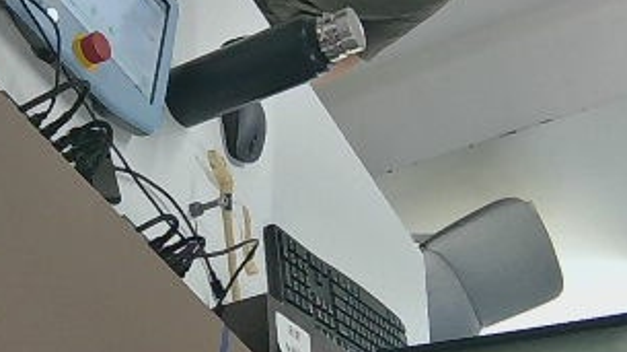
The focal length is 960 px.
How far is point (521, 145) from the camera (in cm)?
235.7
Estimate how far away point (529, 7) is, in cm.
252.6
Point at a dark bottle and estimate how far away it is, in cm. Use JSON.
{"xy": [284, 56], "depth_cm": 101.3}
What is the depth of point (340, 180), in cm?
151.7
